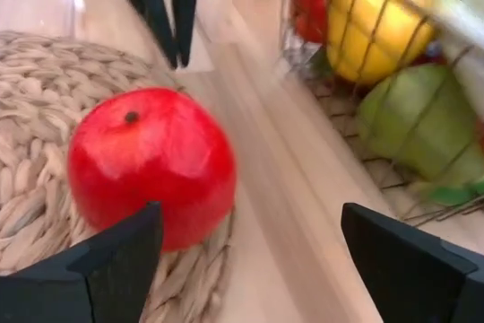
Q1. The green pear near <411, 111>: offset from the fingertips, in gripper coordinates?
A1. right by 10.9 centimetres, up by 2.0 centimetres and forward by 9.4 centimetres

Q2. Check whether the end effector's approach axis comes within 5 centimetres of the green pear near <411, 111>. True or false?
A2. false

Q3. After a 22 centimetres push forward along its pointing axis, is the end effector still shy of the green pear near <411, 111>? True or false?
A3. false

